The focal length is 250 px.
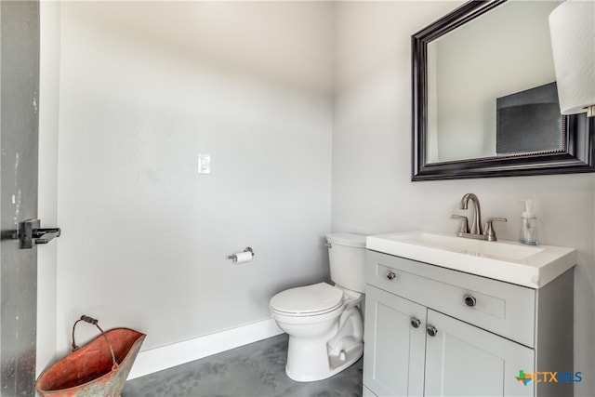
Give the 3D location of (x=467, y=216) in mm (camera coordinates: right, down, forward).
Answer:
(852, 89, 1271)

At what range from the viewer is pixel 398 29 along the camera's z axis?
63.0 inches

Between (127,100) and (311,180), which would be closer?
(127,100)

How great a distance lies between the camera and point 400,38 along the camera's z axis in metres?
1.59

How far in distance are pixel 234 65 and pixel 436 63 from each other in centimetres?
123

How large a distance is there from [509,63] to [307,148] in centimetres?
126

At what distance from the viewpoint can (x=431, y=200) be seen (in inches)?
55.6

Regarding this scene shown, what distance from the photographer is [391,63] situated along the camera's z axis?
164cm

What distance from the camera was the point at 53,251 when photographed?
1.19 meters

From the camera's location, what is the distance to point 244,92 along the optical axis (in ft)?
5.72

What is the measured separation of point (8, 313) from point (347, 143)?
1.90 metres

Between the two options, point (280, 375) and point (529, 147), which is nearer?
point (529, 147)

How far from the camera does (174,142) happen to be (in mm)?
1507

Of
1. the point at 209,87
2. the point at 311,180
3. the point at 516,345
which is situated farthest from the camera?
the point at 311,180

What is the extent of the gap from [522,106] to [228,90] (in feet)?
5.16

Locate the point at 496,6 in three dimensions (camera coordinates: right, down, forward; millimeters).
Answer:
(897, -862, 1139)

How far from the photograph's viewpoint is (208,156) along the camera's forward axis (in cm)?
161

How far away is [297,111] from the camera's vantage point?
197 cm

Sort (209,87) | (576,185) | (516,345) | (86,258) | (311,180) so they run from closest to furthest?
(516,345) → (576,185) → (86,258) → (209,87) → (311,180)

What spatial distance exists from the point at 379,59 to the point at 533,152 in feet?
3.63

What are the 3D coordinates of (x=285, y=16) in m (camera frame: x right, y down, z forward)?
(-0.09, -1.38, 1.91)

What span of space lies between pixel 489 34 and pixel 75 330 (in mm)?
2497
